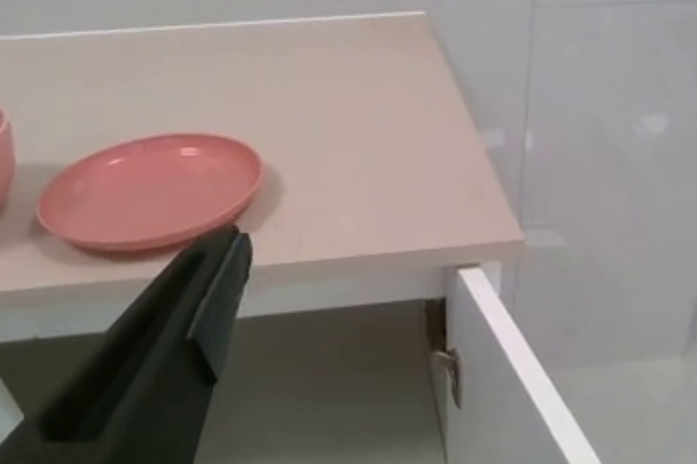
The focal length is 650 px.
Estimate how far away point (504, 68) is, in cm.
104.1
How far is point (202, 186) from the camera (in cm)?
54.9
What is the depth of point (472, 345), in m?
0.489
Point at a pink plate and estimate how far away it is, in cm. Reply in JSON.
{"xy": [160, 188], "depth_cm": 55.2}
